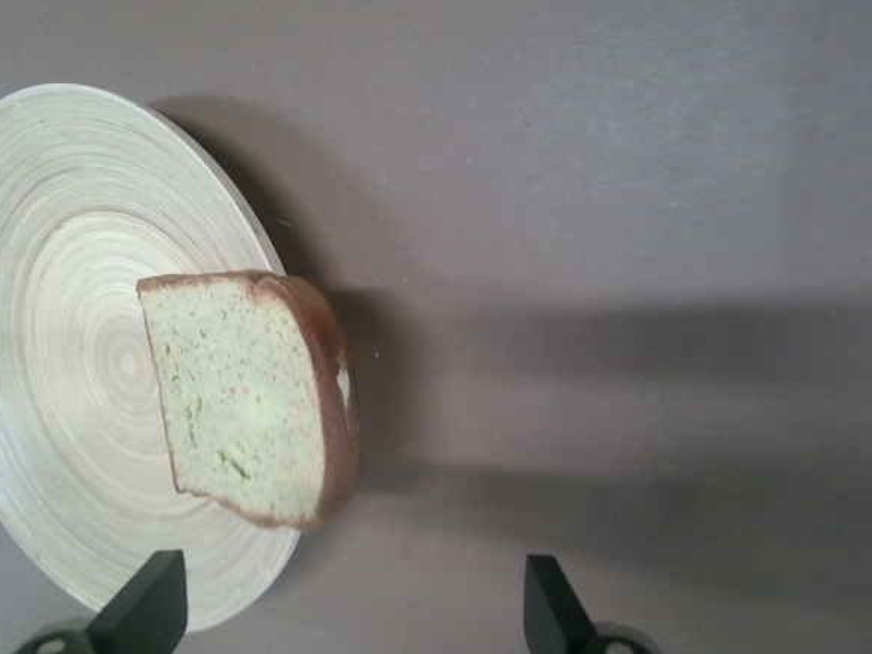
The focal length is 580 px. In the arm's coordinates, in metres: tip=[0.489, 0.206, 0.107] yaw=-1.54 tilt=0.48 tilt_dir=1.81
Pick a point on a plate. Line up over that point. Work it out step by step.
Plate: at (72, 194)
Where the gripper would land: (484, 443)
Offset right in the picture ≈ -0.228 m
Offset up in the picture ≈ 0.118 m
Picture right, in the arm's axes = (cos(yaw), sin(yaw)) = (cos(-1.54), sin(-1.54)) = (0.031, -1.000)
Picture up, in the arm's axes = (-sin(yaw), cos(yaw)) = (1.000, 0.031)
Move = offset right · picture right + offset up · picture up = -0.228 · (0.031, -1.000) + 0.118 · (1.000, 0.031) = (0.111, 0.232) m
Target = tip + move = (0.489, 0.206) + (0.111, 0.232) = (0.600, 0.438) m
Distance to move = √(0.111² + 0.232²) = 0.257 m
Lined up before the move (within 0.02 m)? 0.257 ≥ 0.02, so no
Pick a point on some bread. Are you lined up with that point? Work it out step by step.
Bread: at (248, 343)
Where the gripper would land: (484, 443)
Offset right in the picture ≈ -0.077 m
Offset up in the picture ≈ 0.051 m
Picture right, in the arm's axes = (cos(yaw), sin(yaw)) = (cos(-1.54), sin(-1.54)) = (0.031, -1.000)
Picture up, in the arm's axes = (-sin(yaw), cos(yaw)) = (1.000, 0.031)
Move = offset right · picture right + offset up · picture up = -0.077 · (0.031, -1.000) + 0.051 · (1.000, 0.031) = (0.049, 0.079) m
Target = tip + move = (0.489, 0.206) + (0.049, 0.079) = (0.538, 0.285) m
Distance to move = √(0.049² + 0.079²) = 0.093 m
Lined up (within 0.02 m)? 0.093 ≥ 0.02, so no
